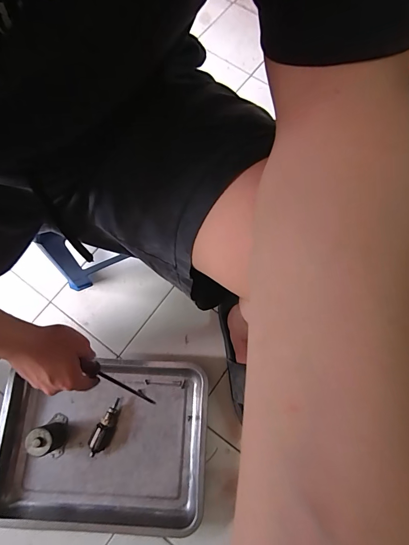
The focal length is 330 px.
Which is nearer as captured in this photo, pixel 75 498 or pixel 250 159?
pixel 250 159

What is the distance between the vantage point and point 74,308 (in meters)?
0.725

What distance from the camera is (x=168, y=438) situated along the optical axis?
0.651 m

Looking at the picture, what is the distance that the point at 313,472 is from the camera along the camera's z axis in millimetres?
102

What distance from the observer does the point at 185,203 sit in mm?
291

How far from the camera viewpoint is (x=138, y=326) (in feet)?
2.344

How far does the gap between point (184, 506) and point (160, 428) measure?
5.51 inches

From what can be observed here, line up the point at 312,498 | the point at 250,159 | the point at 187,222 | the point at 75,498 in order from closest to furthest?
1. the point at 312,498
2. the point at 250,159
3. the point at 187,222
4. the point at 75,498

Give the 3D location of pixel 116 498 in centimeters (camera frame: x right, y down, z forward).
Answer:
(-16.4, 42.3, 61.7)

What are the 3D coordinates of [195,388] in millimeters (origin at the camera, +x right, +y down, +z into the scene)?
(-19, 238, 672)

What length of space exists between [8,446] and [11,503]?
0.096 metres

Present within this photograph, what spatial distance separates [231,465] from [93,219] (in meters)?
0.537

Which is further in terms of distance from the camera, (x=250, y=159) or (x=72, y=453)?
(x=72, y=453)

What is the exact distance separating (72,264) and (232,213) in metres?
0.470

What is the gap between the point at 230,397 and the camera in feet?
2.210

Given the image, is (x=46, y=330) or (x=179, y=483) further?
(x=179, y=483)

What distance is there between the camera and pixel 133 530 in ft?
1.932

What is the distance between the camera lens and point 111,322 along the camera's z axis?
716mm

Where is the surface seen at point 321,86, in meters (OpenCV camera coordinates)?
(0.065, -0.104, 0.183)

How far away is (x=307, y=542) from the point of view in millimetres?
96

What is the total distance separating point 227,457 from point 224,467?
0.019 metres

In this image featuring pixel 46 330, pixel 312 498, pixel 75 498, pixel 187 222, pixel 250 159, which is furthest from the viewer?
pixel 75 498

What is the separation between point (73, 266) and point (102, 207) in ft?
0.986
